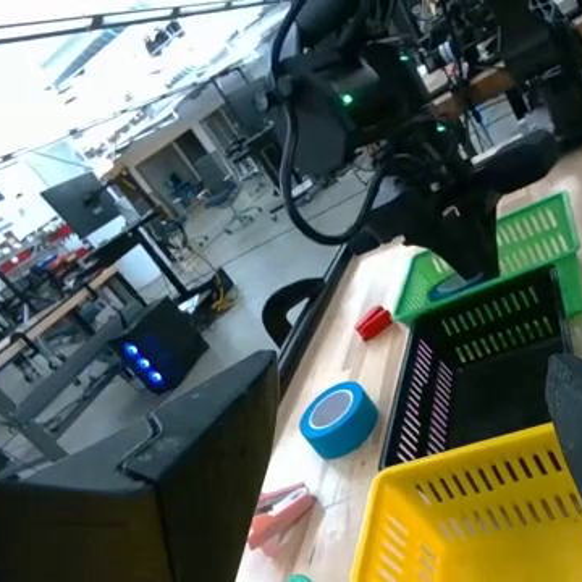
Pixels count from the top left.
Measured across, the blue tape roll at 340,417 comes to 5.6 cm.
From the black bin at 484,345 to the green basket at 537,236 it is 12.4 cm.
